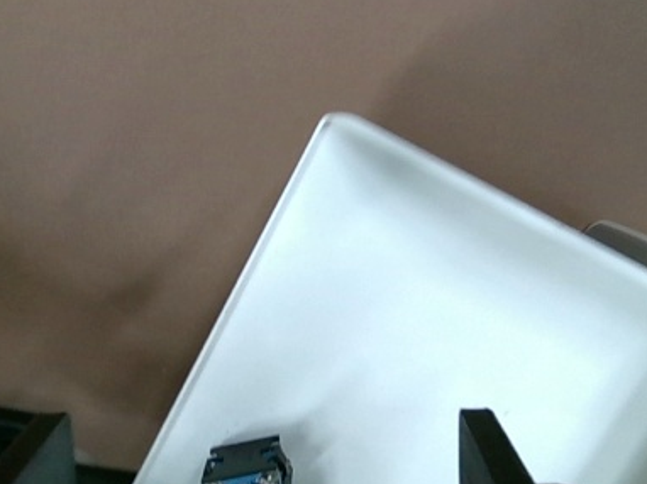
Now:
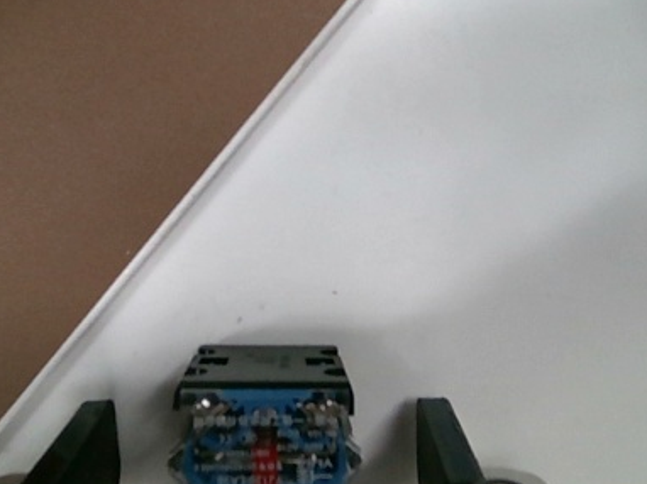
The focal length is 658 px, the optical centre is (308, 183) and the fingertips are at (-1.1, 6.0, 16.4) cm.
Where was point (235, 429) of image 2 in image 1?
out of view
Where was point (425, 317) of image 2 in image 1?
[320, 415]
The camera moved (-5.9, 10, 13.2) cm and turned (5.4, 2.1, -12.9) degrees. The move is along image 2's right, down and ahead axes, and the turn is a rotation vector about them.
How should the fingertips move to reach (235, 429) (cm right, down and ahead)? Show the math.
In image 1: out of view, so can't triangulate
Estimated depth: about 13.1 cm
Right of the camera = (x - centre x) * depth / focal length = (235 - 308) * 13.1 / 658 = -1.5 cm
Down from the camera = (y - centre y) * depth / focal length = (429 - 183) * 13.1 / 658 = 4.9 cm
Offset = (right, down, depth) - fingertips = (-1.5, 4.9, 13.1) - (-1.1, 6.0, 16.4) = (-0.4, -1.1, -3.3) cm
Would the fingertips close on that exact spot? maybe
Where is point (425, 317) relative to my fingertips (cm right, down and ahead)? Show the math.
In image 1: (320, 415)
Lens distortion: small
Corrected for the turn = (320, 415) rotated by (-5.4, -2.1, 12.9) degrees = (235, 481)
Parallax in x = 235 - 425 = -190 px
Pixels from centre = 235 - 308 = -73 px
Depth = (focal length * move right - pixels from centre * move ahead) / parallax = (658 * (-5.9) - (-73) * 13.2) / (-190) = (-3882.2 - (-963.6)) / (-190) = -2918.6 / (-190) = 15.4 cm
Right of the camera = (x - centre x) * depth / focal length = (425 - 308) * 15.4 / 658 = 2.7 cm
Down from the camera = (y - centre y) * depth / focal length = (317 - 183) * 15.4 / 658 = 3.1 cm
Offset = (right, down, depth) - fingertips = (2.7, 3.1, 15.4) - (-1.1, 6.0, 16.4) = (3.8, -2.9, -1.0) cm
Would the fingertips close on that exact spot? no
